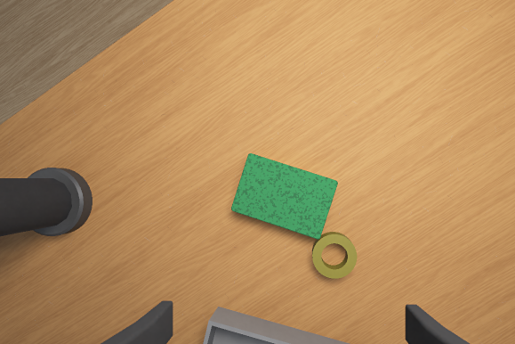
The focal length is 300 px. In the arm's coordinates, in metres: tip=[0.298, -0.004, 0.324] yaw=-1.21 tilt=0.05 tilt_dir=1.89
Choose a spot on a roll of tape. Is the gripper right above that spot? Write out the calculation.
Roll of tape: at (333, 268)
Going straight down, the gripper lands at: (298, 228)
Error right in the image: about 0.044 m
Error up in the image: about -0.051 m
Image right, in the arm's axes = (cos(yaw), sin(yaw)) = (cos(-1.21), sin(-1.21)) = (0.353, -0.936)
Image up, in the arm's axes = (-sin(yaw), cos(yaw)) = (0.936, 0.353)
Move = error right * image right + error up * image up = 0.044 * (0.353, -0.936) + (-0.051) * (0.936, 0.353) = (-0.032, -0.059) m
Goal = tip + move = (0.298, -0.004) + (-0.032, -0.059) = (0.266, -0.063) m
Distance to move = sqrt((-0.032)^2 + (-0.059)^2) = 0.067 m
Lined up (within 0.02 m)? 0.067 >= 0.02, so no
